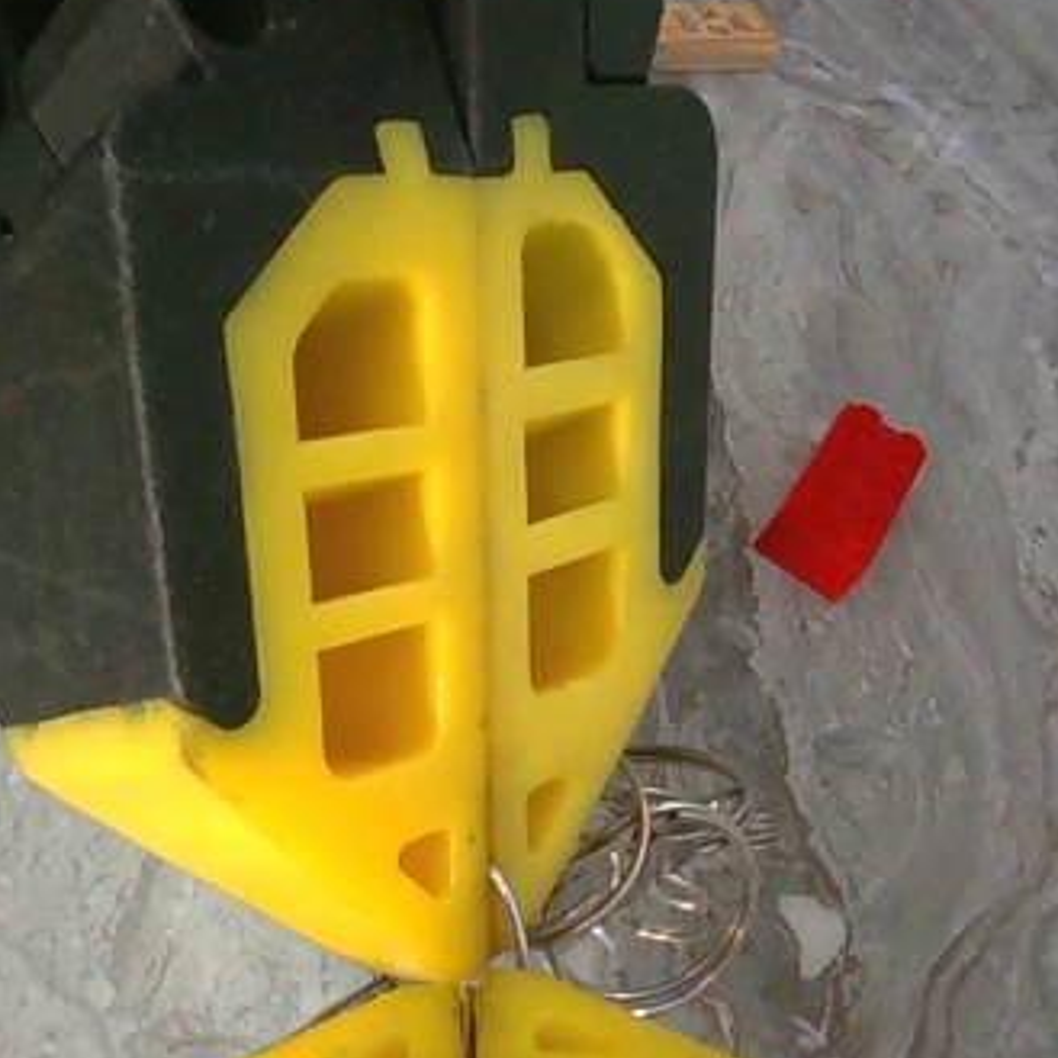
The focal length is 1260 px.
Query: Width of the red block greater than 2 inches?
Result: nope
